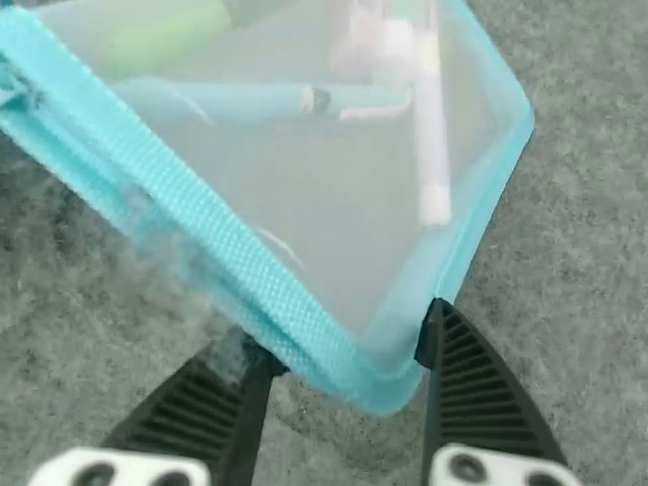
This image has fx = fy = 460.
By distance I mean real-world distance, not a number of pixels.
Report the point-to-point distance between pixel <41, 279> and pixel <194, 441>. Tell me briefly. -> Estimated: 144 mm.
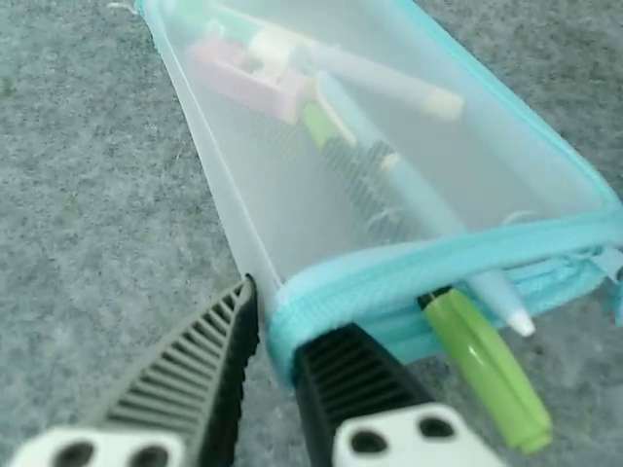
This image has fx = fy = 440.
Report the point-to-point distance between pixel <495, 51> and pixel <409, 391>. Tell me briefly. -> Estimated: 195 mm.
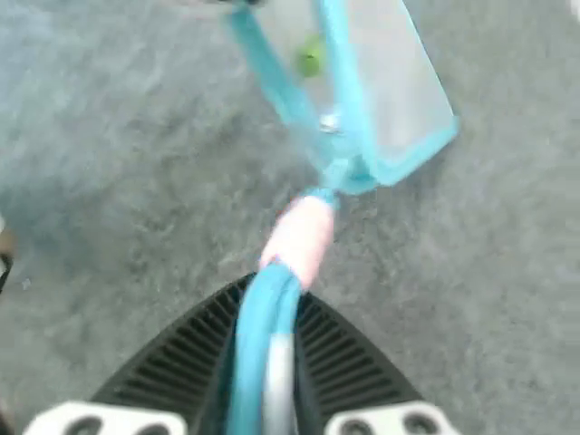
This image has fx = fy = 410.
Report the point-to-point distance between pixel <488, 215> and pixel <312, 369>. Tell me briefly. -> Estimated: 275 mm.
